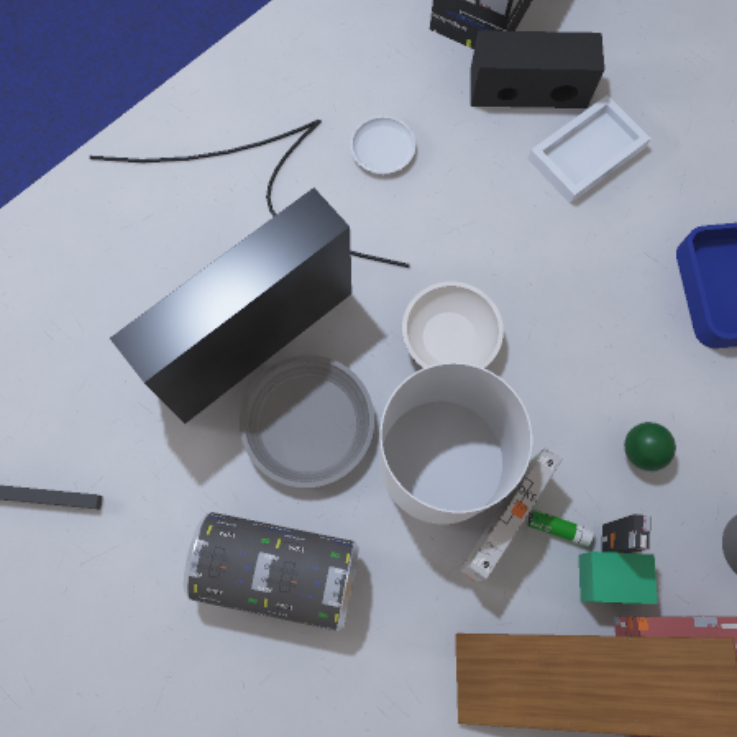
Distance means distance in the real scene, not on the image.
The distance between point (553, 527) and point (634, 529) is 8.2 centimetres.
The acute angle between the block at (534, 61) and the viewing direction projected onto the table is 89 deg.
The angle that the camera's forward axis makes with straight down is 16 deg.
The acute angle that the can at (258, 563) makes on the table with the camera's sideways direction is 11 deg.
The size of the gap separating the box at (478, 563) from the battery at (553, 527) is 0.7 centimetres.
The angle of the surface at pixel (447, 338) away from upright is 90 deg.
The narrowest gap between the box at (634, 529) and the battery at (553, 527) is 0.9 centimetres.
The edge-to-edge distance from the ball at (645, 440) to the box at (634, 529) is 4.8 centimetres.
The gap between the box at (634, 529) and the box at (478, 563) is 6.0 centimetres.
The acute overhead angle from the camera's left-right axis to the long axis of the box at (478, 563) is 55 deg.
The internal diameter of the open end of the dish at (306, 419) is 10.2 centimetres.
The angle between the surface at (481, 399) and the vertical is 1 deg.
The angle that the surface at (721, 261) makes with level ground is 0 deg.
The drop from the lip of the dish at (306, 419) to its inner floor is 1.6 centimetres.
